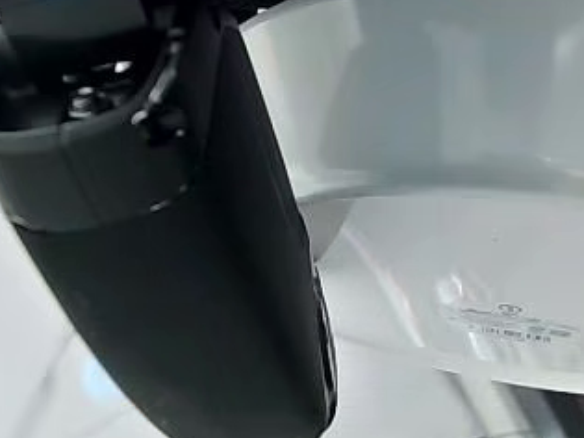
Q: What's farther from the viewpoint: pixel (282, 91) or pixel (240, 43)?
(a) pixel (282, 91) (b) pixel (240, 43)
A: a
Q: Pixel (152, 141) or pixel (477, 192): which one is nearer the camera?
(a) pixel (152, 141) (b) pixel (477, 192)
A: a
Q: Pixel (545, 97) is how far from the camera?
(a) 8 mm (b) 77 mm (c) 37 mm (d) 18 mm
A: b
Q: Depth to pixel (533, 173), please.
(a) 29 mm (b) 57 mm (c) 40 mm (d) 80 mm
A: d
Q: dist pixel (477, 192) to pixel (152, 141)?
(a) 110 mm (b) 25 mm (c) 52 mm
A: c
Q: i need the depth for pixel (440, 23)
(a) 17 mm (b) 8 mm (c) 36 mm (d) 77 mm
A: d
